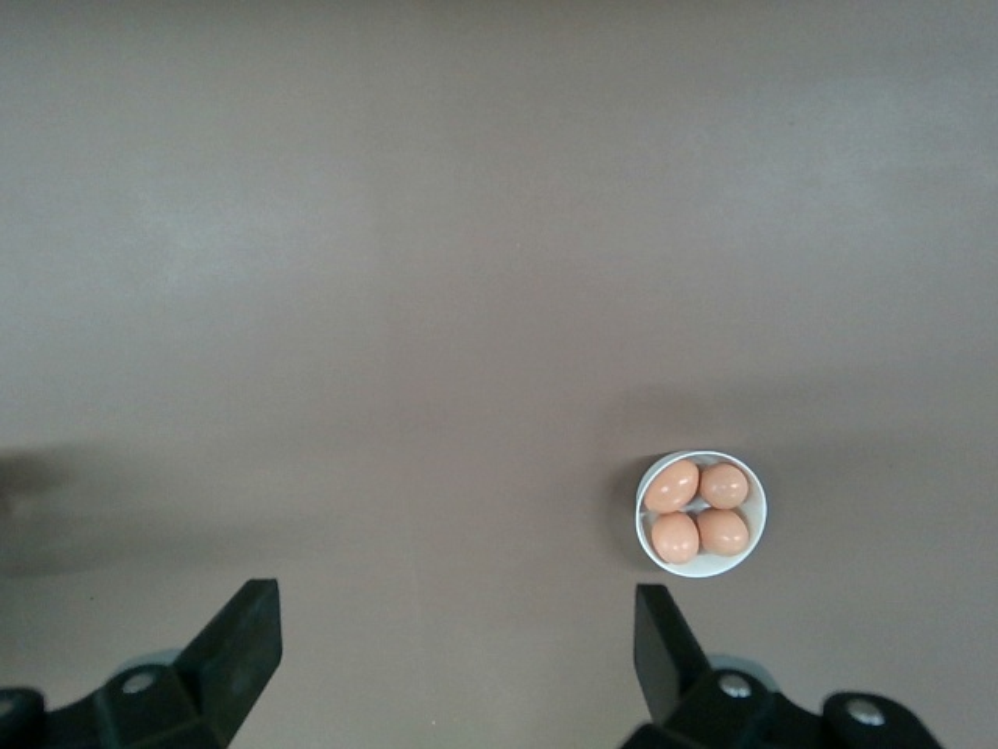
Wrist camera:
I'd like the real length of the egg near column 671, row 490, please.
Roughly 5.6 cm

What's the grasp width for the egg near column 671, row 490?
Roughly 3.6 cm

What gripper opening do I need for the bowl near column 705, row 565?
Roughly 11.6 cm

